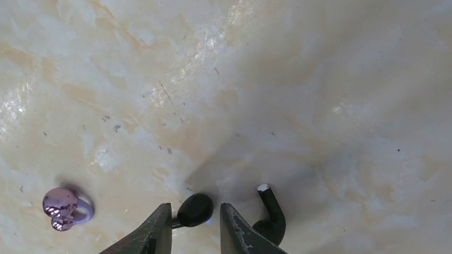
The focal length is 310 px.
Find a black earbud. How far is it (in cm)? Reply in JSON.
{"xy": [194, 214], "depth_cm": 15.2}
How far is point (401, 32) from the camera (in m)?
0.10
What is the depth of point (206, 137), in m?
0.14
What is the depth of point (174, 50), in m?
0.13
